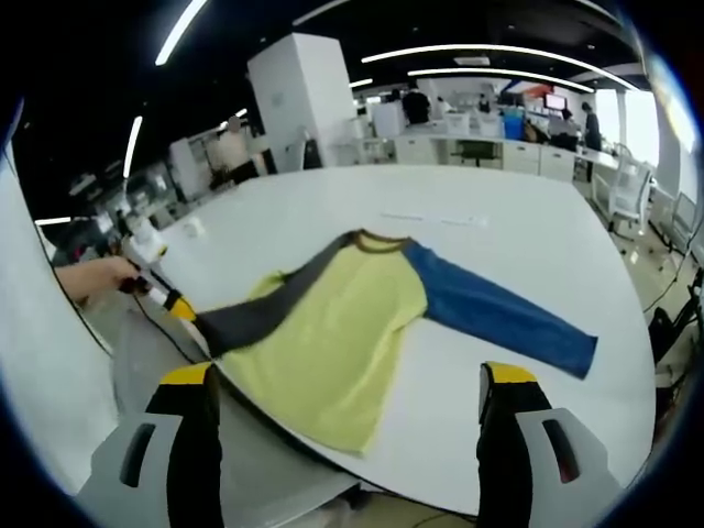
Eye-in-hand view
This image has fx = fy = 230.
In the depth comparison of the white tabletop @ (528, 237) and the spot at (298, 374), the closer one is the spot at (298, 374).
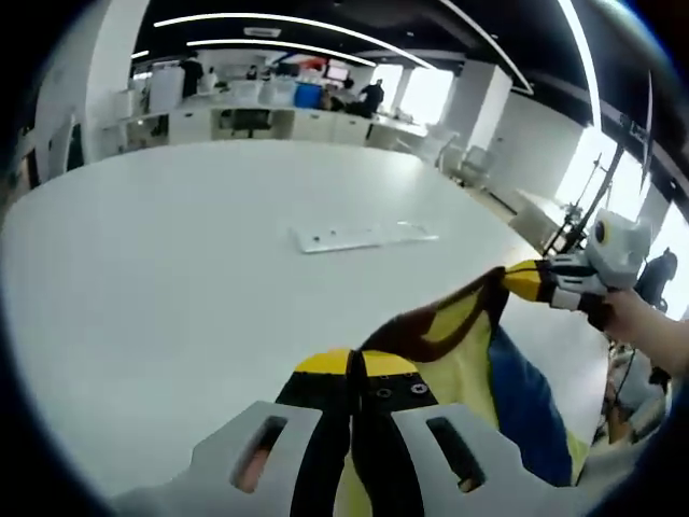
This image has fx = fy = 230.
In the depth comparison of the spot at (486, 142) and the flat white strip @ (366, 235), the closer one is the flat white strip @ (366, 235).
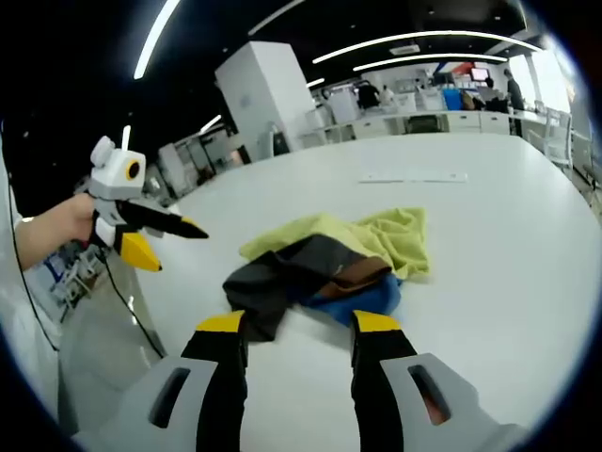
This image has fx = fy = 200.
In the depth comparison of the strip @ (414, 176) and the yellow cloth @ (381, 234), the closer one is the yellow cloth.
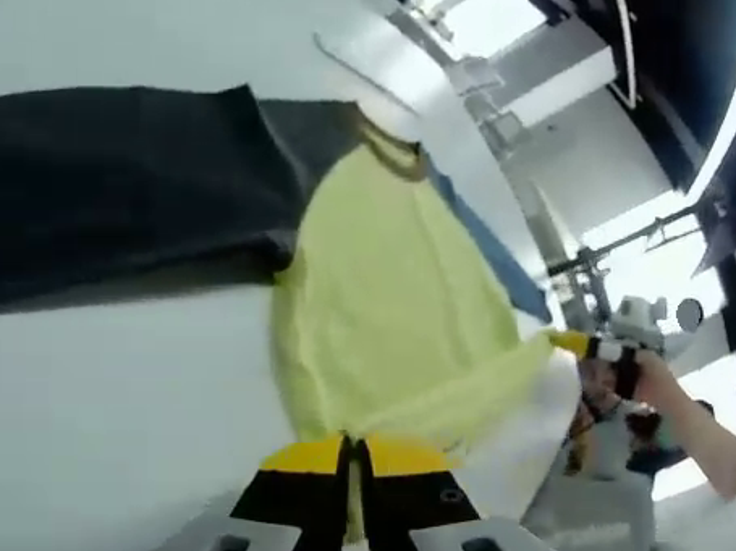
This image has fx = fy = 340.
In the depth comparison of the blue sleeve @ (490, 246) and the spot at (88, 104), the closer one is the spot at (88, 104).
